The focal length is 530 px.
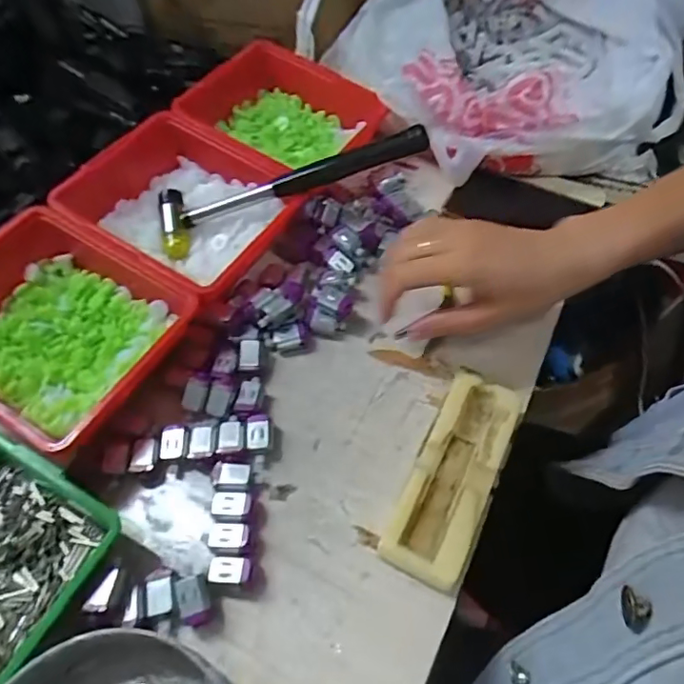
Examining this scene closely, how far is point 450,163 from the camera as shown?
1.638ft

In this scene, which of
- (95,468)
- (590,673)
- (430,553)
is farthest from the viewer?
(95,468)

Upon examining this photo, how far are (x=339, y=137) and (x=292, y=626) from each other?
0.456m

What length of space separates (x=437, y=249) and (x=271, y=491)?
0.197m

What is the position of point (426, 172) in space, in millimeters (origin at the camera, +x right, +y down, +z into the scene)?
(83, -166, 522)

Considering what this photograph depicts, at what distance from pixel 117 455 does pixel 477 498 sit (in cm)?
24.3

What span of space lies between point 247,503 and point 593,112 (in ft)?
1.418

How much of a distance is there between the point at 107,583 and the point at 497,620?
35.8 cm

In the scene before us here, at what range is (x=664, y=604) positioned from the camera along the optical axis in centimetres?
20.8

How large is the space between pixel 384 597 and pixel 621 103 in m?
0.446

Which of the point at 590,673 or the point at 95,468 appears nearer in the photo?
the point at 590,673

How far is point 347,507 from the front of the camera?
0.351 m

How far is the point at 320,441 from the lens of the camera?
0.377 m

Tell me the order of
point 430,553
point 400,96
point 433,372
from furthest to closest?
point 400,96 > point 433,372 > point 430,553

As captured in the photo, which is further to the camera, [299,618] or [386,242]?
[386,242]

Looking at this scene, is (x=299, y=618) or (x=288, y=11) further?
(x=288, y=11)

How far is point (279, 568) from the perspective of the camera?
330 mm

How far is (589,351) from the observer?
81.9 cm

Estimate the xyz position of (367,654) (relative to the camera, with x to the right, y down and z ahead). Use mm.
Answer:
(14, 177, 302)

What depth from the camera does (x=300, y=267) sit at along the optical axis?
1.528 feet

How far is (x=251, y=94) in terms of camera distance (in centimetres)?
58.9

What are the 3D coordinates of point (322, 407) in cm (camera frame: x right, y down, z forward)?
(-1.4, 4.8, 39.6)

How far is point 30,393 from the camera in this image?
37.3 cm
